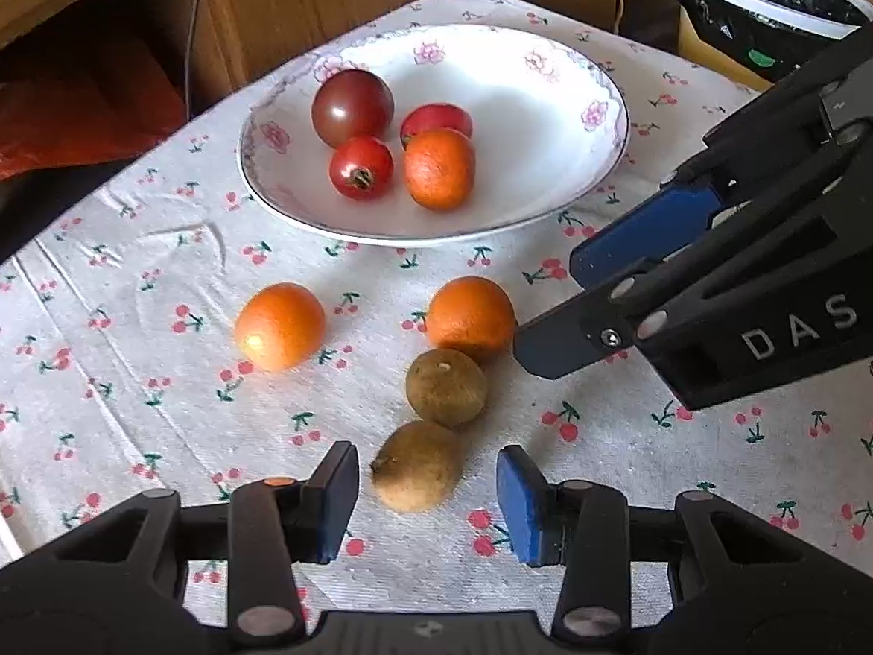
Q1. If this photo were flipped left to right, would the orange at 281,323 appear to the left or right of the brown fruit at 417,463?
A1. right

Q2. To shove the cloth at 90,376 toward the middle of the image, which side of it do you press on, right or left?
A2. left

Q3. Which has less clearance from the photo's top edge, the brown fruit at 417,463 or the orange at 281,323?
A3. the orange

